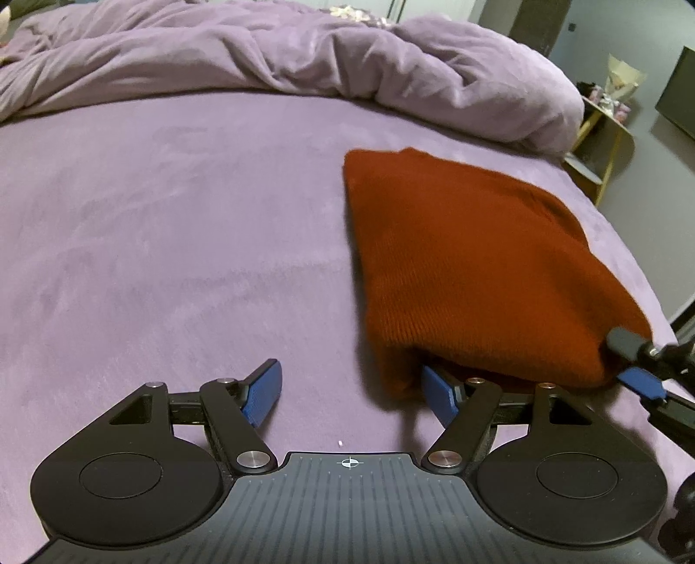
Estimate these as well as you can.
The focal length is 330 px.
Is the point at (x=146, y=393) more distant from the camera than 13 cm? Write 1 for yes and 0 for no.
0

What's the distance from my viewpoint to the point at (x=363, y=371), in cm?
16.9

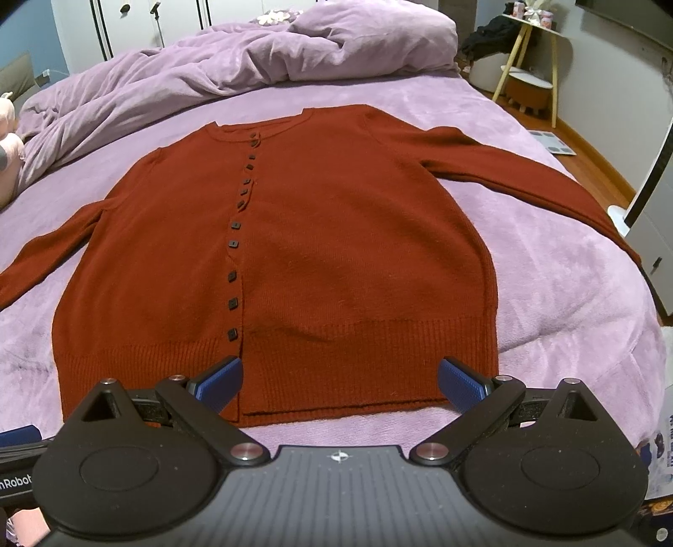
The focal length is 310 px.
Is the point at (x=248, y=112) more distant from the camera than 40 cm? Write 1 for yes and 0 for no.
1

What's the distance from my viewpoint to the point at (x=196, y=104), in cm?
62.5

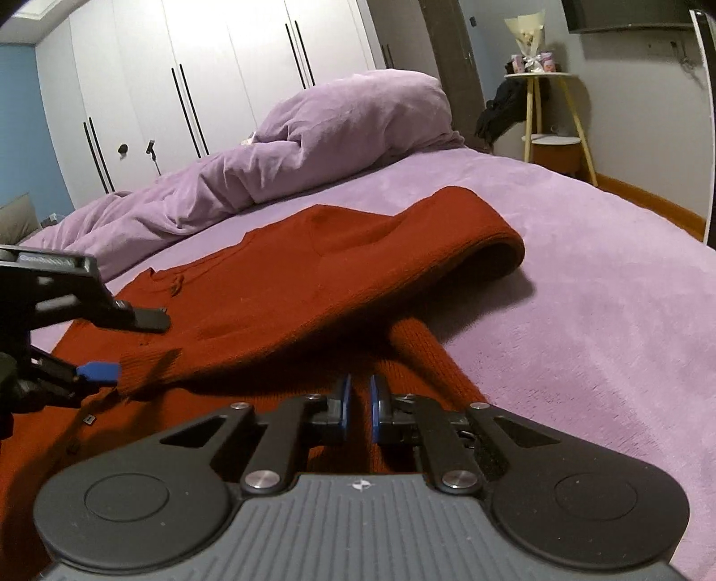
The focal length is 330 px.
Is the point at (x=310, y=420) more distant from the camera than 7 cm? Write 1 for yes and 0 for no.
1

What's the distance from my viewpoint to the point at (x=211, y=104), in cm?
168.6

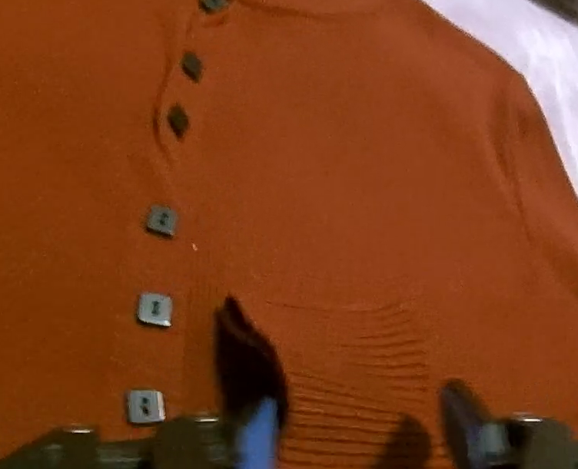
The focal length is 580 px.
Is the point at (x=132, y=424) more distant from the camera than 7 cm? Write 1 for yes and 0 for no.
1

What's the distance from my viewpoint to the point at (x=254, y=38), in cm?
22.6

